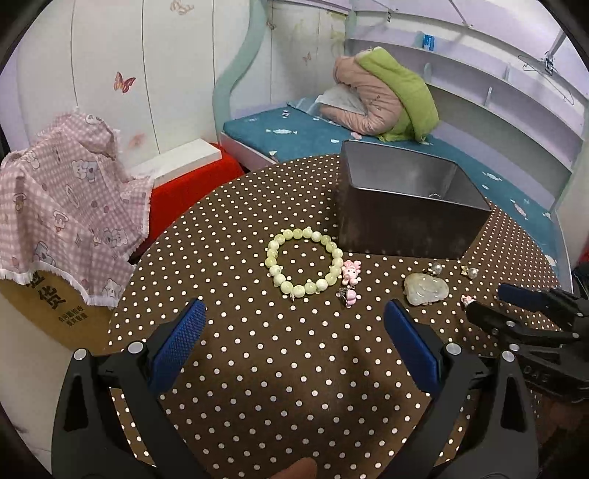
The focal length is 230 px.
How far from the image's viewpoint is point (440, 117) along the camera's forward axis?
3.831 feet

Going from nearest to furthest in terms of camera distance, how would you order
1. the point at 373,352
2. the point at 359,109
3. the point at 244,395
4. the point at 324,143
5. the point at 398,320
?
the point at 398,320, the point at 244,395, the point at 373,352, the point at 324,143, the point at 359,109

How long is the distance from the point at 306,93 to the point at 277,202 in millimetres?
1603

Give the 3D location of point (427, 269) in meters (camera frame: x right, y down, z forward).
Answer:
(0.123, 0.030, 0.182)

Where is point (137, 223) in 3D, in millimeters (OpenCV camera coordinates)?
(-695, -62, 821)

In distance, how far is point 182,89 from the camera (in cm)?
93.3

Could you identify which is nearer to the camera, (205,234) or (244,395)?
(244,395)

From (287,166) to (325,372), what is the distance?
260 mm

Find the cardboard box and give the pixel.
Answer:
(48,313)

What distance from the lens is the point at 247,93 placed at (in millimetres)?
1192

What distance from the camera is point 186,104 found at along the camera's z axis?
3.305 ft

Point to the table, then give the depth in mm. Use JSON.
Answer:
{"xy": [228, 228], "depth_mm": 218}

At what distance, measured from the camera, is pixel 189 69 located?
87.5 cm

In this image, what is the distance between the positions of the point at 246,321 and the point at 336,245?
0.105 meters

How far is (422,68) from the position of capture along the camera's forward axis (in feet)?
3.378

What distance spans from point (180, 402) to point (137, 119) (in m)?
1.299

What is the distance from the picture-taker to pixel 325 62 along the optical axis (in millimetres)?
1353

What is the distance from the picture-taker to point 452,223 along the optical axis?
0.160 metres

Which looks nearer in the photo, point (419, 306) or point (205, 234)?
point (419, 306)
